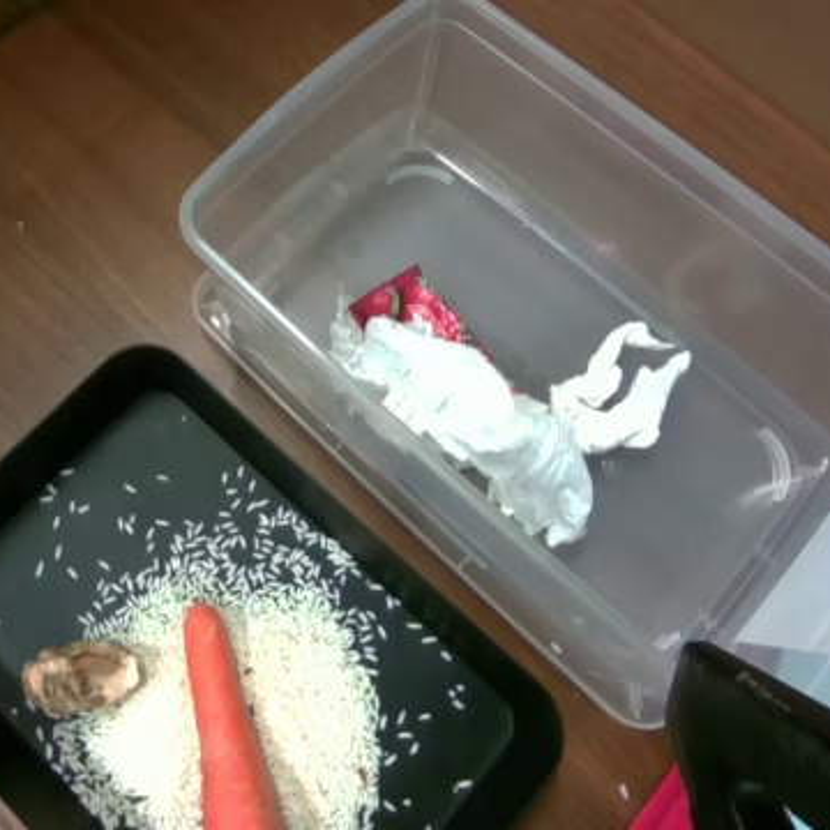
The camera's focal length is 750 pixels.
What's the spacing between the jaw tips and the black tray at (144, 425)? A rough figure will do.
31cm
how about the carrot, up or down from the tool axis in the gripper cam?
down
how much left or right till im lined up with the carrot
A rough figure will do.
left 4cm
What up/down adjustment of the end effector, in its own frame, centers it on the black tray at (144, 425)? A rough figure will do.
down 10cm
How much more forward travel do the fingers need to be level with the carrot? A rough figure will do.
15cm
